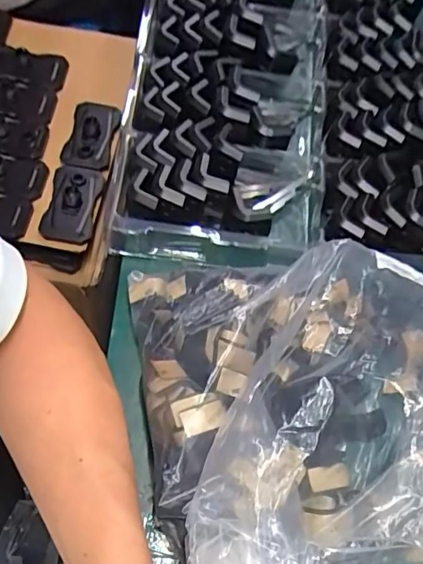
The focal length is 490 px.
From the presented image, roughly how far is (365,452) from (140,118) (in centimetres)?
34.9

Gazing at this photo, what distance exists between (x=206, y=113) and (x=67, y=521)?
0.366 metres

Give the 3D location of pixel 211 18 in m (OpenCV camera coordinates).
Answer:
(-0.004, -0.227, 0.552)

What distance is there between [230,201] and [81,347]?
0.193 meters

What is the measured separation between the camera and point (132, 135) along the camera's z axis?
49.0cm

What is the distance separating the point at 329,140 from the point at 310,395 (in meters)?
0.314

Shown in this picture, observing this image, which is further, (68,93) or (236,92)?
(68,93)

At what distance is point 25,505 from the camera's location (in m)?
0.419

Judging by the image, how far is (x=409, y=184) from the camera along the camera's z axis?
472 millimetres

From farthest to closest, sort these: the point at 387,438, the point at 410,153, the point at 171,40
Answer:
the point at 171,40 → the point at 410,153 → the point at 387,438

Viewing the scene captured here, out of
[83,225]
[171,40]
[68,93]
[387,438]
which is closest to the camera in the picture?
[387,438]

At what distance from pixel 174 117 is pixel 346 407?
0.293 meters

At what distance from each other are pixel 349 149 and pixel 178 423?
1.004 feet

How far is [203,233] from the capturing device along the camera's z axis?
43.4 cm

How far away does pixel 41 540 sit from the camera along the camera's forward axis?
430 millimetres

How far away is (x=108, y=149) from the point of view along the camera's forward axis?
696 millimetres

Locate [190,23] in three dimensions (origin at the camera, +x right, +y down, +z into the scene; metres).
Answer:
(-0.023, -0.225, 0.556)

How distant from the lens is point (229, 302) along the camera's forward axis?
1.167 feet

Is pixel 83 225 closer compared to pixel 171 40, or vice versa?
pixel 171 40

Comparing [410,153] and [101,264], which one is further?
[101,264]

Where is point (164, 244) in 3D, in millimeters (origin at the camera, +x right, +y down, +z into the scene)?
(-42, -24, 447)

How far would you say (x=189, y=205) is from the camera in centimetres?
44.0

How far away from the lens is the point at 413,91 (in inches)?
20.62
